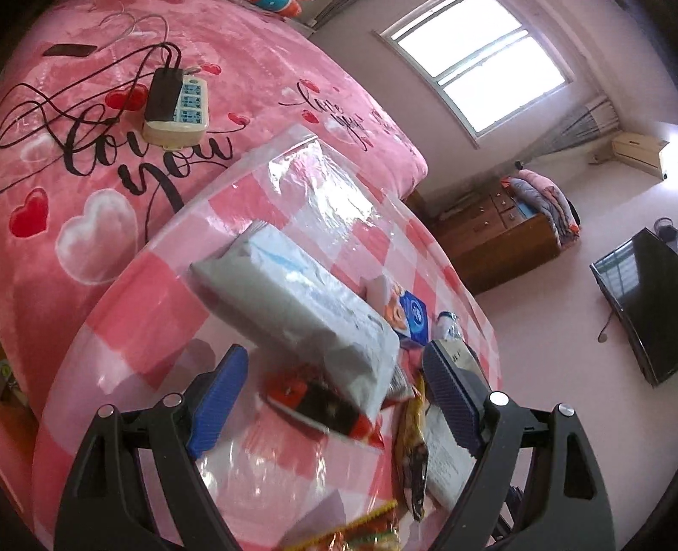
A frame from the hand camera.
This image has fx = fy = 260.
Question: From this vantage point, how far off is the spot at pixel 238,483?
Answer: About 10.0 cm from the camera.

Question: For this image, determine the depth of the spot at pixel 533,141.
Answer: Looks like 164.4 cm.

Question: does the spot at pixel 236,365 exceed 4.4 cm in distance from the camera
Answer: Yes

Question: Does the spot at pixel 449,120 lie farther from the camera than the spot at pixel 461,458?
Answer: Yes

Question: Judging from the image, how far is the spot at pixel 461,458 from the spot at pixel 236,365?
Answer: Close to 26.1 cm.

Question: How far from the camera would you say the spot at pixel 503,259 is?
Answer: Close to 131.4 cm.

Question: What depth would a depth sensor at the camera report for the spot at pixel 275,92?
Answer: Somewhere near 50.8 cm.

